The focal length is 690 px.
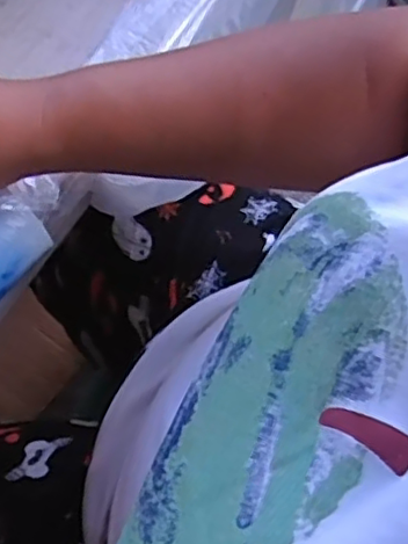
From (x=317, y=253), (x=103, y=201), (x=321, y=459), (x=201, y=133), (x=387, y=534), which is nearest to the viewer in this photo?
(x=387, y=534)

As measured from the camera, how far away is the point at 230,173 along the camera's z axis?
0.344m

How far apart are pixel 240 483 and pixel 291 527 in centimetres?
2.3

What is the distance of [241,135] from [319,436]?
6.31 inches

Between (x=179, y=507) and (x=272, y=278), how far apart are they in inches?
3.49

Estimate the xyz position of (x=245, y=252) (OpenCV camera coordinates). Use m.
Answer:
(0.028, -0.014, 0.491)

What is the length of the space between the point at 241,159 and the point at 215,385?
12.9 centimetres

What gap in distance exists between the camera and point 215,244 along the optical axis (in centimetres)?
50.1

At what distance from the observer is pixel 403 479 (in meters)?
0.199

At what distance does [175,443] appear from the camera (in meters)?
0.250

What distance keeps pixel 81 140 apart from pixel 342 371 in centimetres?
15.9

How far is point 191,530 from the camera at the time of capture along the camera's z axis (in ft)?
0.731

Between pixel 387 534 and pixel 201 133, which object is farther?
pixel 201 133

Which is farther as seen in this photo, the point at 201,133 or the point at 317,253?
the point at 201,133

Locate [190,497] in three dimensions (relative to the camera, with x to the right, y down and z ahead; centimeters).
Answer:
(-0.5, 7.5, 23.1)

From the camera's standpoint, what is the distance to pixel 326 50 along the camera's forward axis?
0.332 m

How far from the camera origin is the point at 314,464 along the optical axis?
0.215m

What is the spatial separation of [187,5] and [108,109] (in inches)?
6.45

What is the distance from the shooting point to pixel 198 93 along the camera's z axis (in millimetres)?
323

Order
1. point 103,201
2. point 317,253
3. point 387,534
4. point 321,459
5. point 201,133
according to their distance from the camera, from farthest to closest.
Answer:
1. point 103,201
2. point 201,133
3. point 317,253
4. point 321,459
5. point 387,534

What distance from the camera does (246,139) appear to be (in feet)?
1.080

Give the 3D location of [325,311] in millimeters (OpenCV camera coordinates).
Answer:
(41, 13, 238)

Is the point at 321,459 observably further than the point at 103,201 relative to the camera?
No
